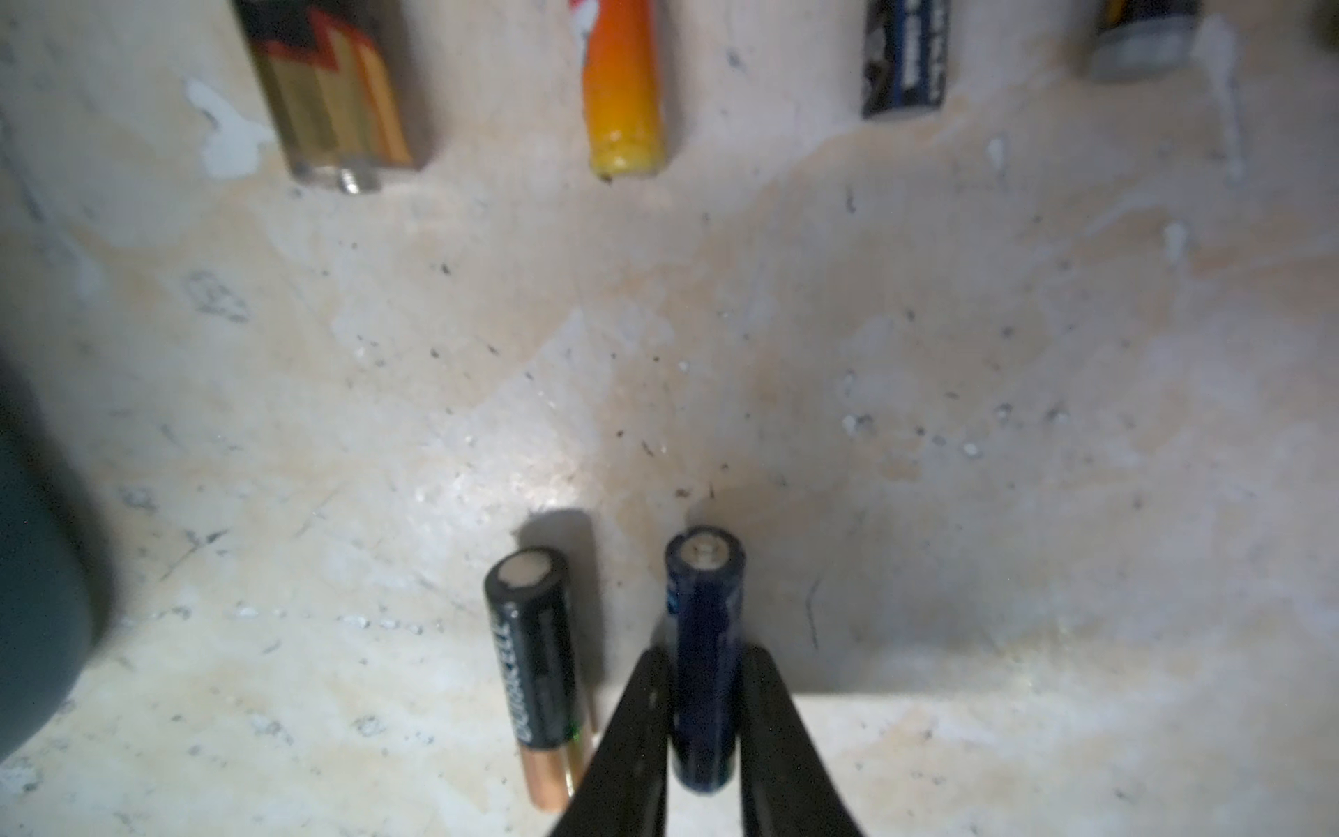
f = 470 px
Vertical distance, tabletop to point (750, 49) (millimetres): 0
